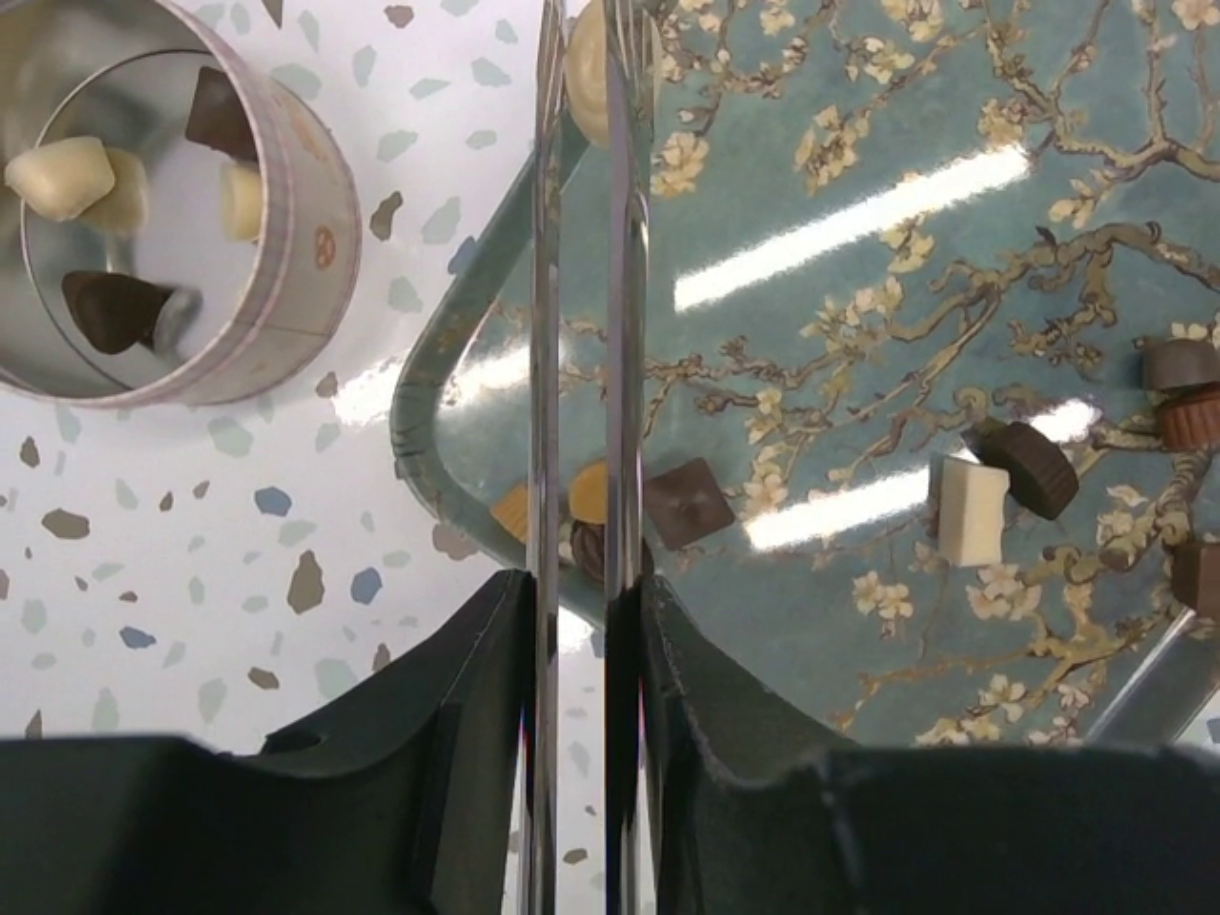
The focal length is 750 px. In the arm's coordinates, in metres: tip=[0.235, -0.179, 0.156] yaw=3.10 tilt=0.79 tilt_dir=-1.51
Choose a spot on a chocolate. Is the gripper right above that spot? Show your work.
Chocolate: at (689, 509)
Where the gripper would land: (632, 505)
Error right in the image ~ 0.022 m
Error up in the image ~ 0.002 m
Image right, in the arm's axes = (cos(yaw), sin(yaw)) = (cos(3.10), sin(3.10)) = (-0.999, 0.042)
Image up, in the arm's axes = (-sin(yaw), cos(yaw)) = (-0.042, -0.999)
Move = error right * image right + error up * image up = 0.022 * (-0.999, 0.042) + 0.002 * (-0.042, -0.999) = (-0.022, -0.001) m
New position = tip + move = (0.235, -0.179) + (-0.022, -0.001) = (0.213, -0.180) m
Distance to move = sqrt((-0.022)**2 + (-0.001)**2) = 0.022 m
Lined up (within 0.02 m)? 0.022 >= 0.02, so no
